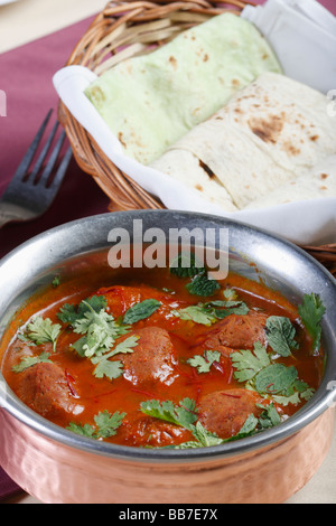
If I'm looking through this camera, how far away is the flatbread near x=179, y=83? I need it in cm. 78.2 cm
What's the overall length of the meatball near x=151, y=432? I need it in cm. 3.3 cm
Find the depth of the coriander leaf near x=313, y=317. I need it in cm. 51.3 cm
